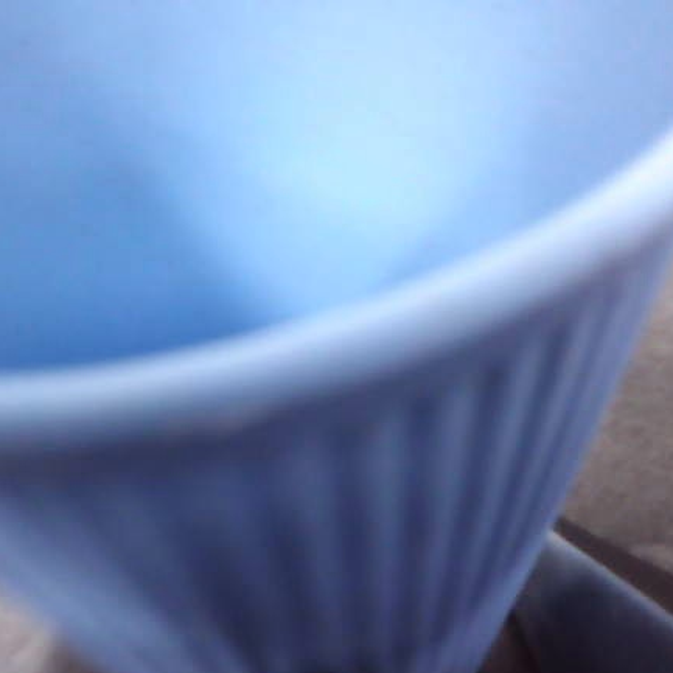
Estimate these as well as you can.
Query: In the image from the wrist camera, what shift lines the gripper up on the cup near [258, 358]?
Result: right by 0.0 centimeters and up by 5.6 centimeters
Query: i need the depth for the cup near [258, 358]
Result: 4.8 centimeters
